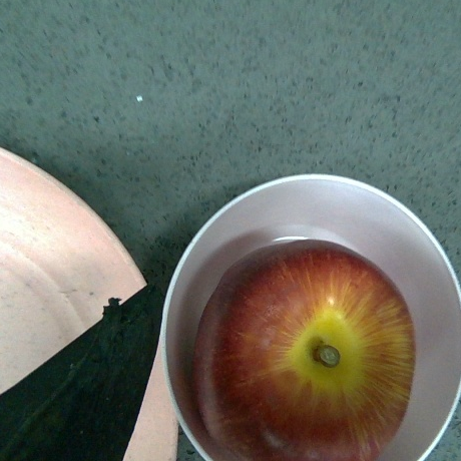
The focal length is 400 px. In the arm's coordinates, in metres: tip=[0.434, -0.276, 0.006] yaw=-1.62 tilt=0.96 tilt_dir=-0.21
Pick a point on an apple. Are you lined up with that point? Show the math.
Apple: pixel (304, 360)
Going straight down, the gripper lands at: (305, 314)
Error right in the picture ≈ 0.000 m
Error up in the picture ≈ -0.013 m
Picture right, in the arm's axes = (cos(yaw), sin(yaw)) = (cos(-1.62), sin(-1.62)) = (-0.049, -0.999)
Picture up, in the arm's axes = (-sin(yaw), cos(yaw)) = (0.999, -0.049)
Move = error right · picture right + error up · picture up = 0.000 · (-0.049, -0.999) + (-0.013) · (0.999, -0.049) = (-0.013, 0.001) m
Goal = tip + move = (0.434, -0.276) + (-0.013, 0.001) = (0.421, -0.275) m
Distance to move = √((-0.013)² + 0.001²) = 0.013 m
Lined up (within 0.02 m)? 0.013 < 0.02, so yes
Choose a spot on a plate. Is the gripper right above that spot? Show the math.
Plate: pixel (45, 261)
Going straight down, the gripper lands at: (305, 314)
Error right in the picture ≈ -0.092 m
Error up in the picture ≈ 0.026 m
Picture right, in the arm's axes = (cos(yaw), sin(yaw)) = (cos(-1.62), sin(-1.62)) = (-0.049, -0.999)
Picture up, in the arm's axes = (-sin(yaw), cos(yaw)) = (0.999, -0.049)
Move = error right · picture right + error up · picture up = -0.092 · (-0.049, -0.999) + 0.026 · (0.999, -0.049) = (0.030, 0.091) m
Goal = tip + move = (0.434, -0.276) + (0.030, 0.091) = (0.464, -0.185) m
Distance to move = √(0.030² + 0.091²) = 0.096 m
Lined up (within 0.02 m)? 0.096 ≥ 0.02, so no
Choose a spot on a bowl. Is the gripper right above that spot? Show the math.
Bowl: pixel (342, 210)
Going straight down, the gripper lands at: (305, 314)
Error right in the picture ≈ 0.026 m
Error up in the picture ≈ 0.051 m
Picture right, in the arm's axes = (cos(yaw), sin(yaw)) = (cos(-1.62), sin(-1.62)) = (-0.049, -0.999)
Picture up, in the arm's axes = (-sin(yaw), cos(yaw)) = (0.999, -0.049)
Move = error right · picture right + error up · picture up = 0.026 · (-0.049, -0.999) + 0.051 · (0.999, -0.049) = (0.050, -0.028) m
Goal = tip + move = (0.434, -0.276) + (0.050, -0.028) = (0.484, -0.304) m
Distance to move = √(0.050² + (-0.028)²) = 0.057 m
Lined up (within 0.02 m)? 0.057 ≥ 0.02, so no
